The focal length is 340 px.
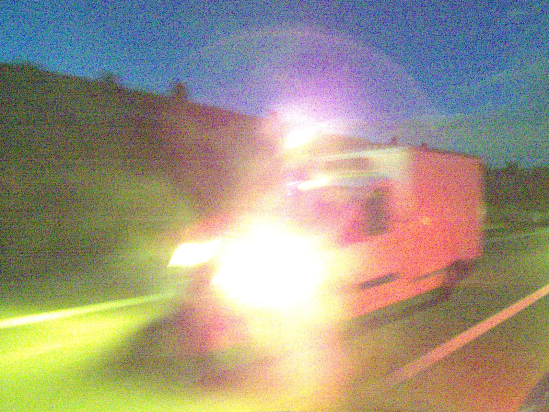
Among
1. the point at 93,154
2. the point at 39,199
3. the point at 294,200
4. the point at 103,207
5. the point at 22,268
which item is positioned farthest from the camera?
the point at 93,154

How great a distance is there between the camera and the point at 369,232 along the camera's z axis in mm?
4004

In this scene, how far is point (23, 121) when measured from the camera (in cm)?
1617

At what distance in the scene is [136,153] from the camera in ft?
57.9

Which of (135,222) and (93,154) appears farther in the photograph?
(93,154)

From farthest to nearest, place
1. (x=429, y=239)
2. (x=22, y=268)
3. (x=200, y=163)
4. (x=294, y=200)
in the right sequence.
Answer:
(x=200, y=163) → (x=22, y=268) → (x=294, y=200) → (x=429, y=239)

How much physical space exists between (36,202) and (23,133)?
16.1 feet

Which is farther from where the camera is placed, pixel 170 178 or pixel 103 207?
pixel 170 178

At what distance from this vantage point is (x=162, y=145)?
19369 millimetres

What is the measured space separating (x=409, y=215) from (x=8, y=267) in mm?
8445

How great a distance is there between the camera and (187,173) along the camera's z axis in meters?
17.9

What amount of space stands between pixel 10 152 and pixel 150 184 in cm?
537

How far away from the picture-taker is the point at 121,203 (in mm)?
13729

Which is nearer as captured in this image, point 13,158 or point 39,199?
point 39,199

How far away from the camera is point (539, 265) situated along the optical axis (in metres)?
8.18

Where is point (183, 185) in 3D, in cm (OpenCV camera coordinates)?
(-433, -93, 1639)

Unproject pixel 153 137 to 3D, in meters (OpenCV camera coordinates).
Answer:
(-6.97, -3.85, 19.99)

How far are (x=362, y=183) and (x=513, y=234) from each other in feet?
55.0

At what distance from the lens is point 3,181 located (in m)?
12.3

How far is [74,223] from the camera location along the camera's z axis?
12171 millimetres

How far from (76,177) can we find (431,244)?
13810 mm

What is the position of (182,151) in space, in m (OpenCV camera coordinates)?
(-5.14, -2.95, 19.34)

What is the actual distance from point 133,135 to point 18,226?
904cm
